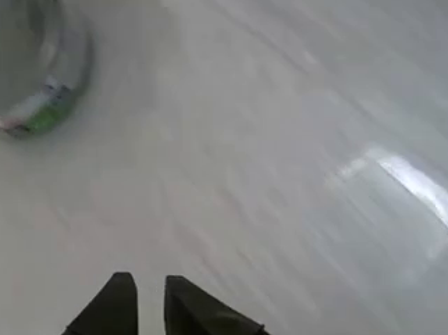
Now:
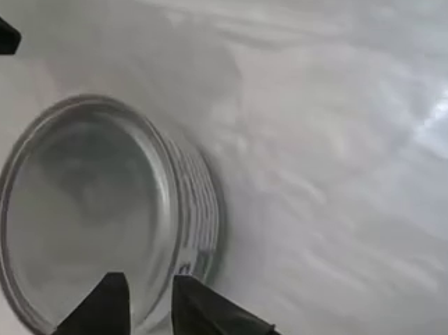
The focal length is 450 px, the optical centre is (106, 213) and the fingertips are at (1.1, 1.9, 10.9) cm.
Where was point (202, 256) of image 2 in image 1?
[65, 89]
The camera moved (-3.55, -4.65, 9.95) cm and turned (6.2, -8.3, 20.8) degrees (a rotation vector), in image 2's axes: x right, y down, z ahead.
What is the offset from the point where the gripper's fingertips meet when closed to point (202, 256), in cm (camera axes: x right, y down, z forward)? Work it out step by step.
Match in image 1: (65, 89)
Lens distortion: small
Without the rotation = (65, 89) rotated by (-6.2, 8.3, -20.8) degrees = (98, 150)
Disparity in y = 150 - 256 = -106 px
Pixels from centre = 150 - 213 = -63 px
Depth = (focal length × move down - pixels from centre × move ahead) / disparity = (450 × (-4.65) - (-63) × 9.95) / (-106) = (-2092.5 - (-626.85)) / (-106) = -1465.65 / (-106) = 13.8 cm
Right of the camera = (x - centre x) × depth / focal length = (202 - 106) × 13.8 / 450 = 2.9 cm
Down from the camera = (y - centre y) × depth / focal length = (256 - 213) × 13.8 / 450 = 1.3 cm
Offset = (right, down, depth) - fingertips = (2.9, 1.3, 13.8) - (1.1, 1.9, 10.9) = (1.8, -0.6, 2.9) cm
Between the fingers? no
